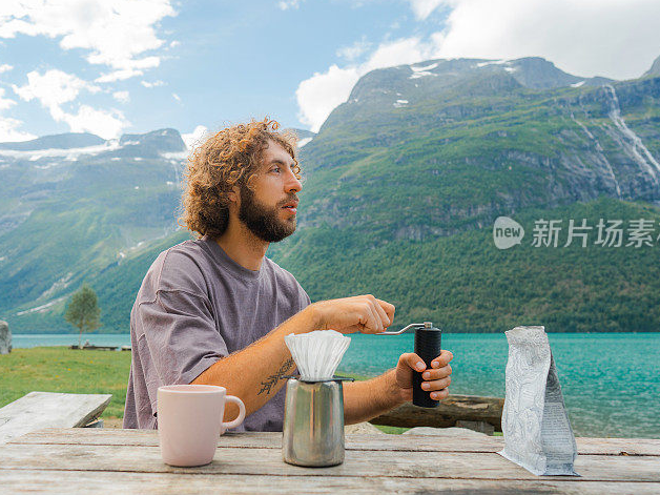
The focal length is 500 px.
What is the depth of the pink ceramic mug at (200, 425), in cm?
117.6
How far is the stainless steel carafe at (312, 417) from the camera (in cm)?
116.5
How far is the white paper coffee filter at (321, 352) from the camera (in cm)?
116.5
